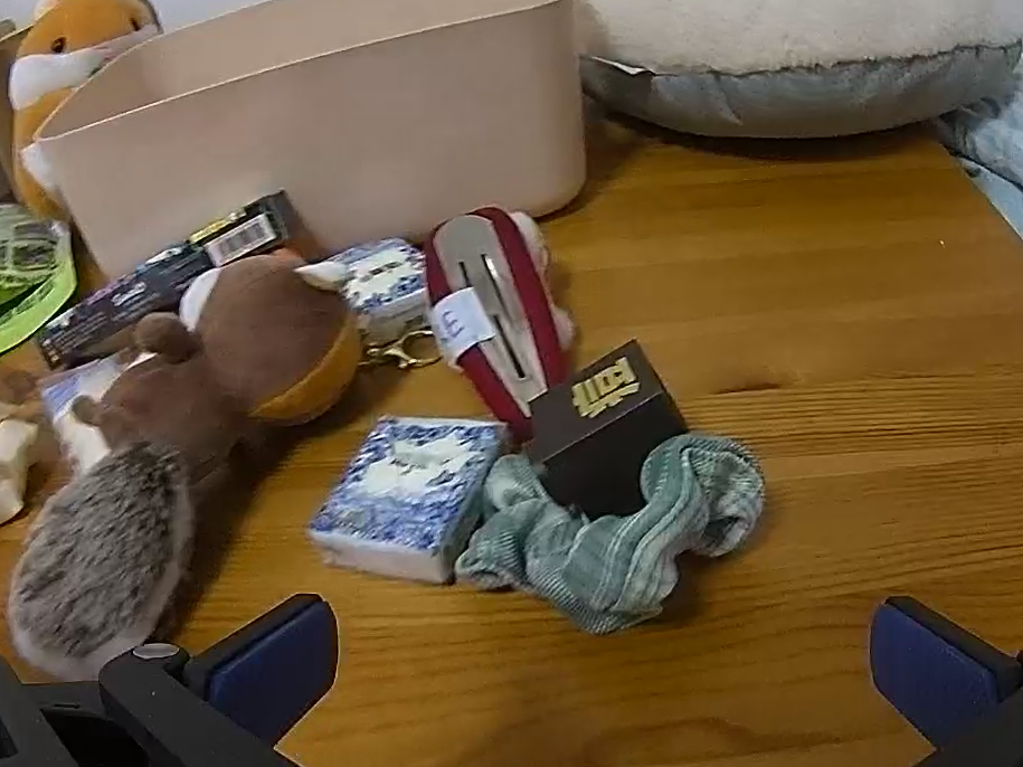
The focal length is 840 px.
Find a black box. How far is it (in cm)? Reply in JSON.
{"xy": [596, 426], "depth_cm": 23.3}
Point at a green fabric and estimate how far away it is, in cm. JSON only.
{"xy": [608, 573], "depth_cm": 21.0}
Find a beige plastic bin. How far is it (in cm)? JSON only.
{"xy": [404, 98], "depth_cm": 35.9}
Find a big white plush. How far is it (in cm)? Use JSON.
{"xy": [832, 12], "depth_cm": 38.2}
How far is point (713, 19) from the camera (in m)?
0.40
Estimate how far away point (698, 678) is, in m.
0.23
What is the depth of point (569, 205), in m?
0.45
